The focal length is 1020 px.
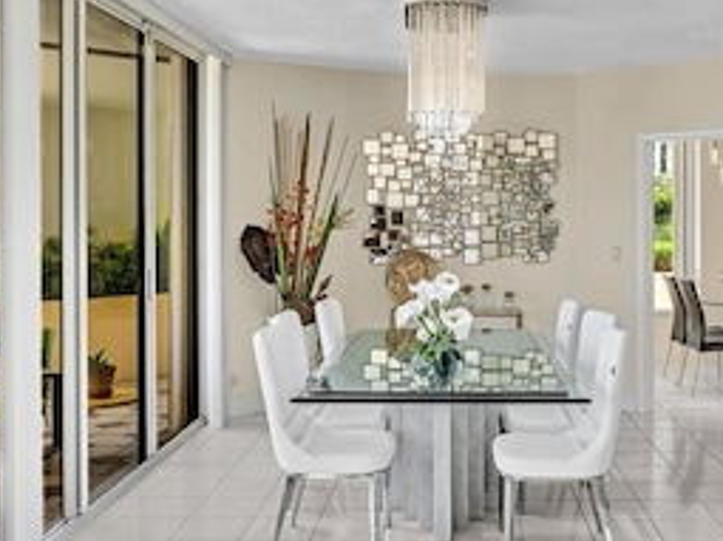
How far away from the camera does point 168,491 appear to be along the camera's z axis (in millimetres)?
5683

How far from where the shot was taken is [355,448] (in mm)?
4566

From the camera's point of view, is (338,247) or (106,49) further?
(338,247)

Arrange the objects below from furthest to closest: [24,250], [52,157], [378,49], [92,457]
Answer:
[378,49], [92,457], [52,157], [24,250]

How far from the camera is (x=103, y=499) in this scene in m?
5.40

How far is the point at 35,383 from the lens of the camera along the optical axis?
13.7ft

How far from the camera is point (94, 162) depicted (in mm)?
5396

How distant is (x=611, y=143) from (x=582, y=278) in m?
1.09

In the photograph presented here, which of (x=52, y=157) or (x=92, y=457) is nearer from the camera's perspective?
(x=52, y=157)

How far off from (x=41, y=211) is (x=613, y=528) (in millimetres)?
2928

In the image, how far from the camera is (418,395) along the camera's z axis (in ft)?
13.6

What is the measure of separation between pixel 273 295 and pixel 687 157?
662cm

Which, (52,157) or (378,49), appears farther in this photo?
(378,49)

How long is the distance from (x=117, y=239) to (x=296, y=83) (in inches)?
103

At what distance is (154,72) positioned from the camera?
6.27 m

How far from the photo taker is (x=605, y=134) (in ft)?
25.6

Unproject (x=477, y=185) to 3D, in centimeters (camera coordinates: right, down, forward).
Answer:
(94, -68, 811)

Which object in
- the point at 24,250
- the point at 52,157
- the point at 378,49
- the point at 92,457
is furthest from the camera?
the point at 378,49

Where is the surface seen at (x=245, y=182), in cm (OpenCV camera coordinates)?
(-84, -65, 765)

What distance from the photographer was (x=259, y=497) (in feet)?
18.1

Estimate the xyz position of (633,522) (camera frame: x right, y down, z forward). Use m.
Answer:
(1.31, 1.21, 4.84)

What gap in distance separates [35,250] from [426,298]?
5.96ft

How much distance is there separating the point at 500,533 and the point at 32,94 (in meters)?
2.82
